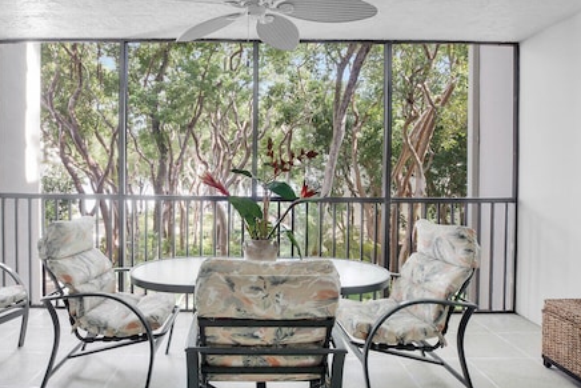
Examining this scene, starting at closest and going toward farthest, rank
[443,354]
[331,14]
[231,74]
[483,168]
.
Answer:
[331,14] → [443,354] → [483,168] → [231,74]

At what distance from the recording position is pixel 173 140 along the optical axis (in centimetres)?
704

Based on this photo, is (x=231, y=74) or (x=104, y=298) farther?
(x=231, y=74)

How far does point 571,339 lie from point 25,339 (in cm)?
361

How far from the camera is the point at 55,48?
6744 mm

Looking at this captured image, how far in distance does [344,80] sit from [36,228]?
4.77 meters

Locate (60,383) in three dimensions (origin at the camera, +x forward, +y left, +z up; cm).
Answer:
(260, 134, -110)

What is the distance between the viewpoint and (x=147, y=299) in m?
2.82

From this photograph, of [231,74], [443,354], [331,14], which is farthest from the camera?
[231,74]

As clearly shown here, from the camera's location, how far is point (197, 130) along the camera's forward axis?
7.06 metres

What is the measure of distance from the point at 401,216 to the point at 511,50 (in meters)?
3.50

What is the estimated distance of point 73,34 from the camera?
12.0 ft

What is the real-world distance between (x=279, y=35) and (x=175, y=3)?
96 cm

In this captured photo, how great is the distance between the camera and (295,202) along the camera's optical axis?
8.56 feet

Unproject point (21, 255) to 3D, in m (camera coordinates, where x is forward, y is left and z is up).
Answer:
(4.73, 2.91, -0.66)

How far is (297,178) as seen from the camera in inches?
280

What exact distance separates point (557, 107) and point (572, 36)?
528 millimetres

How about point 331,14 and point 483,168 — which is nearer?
point 331,14

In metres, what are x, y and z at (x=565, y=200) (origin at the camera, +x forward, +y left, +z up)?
(3.63, -2.07, -0.04)

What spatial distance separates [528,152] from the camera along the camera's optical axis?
4.09 metres

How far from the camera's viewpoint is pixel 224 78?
6691 mm

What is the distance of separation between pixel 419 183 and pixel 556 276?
354 centimetres
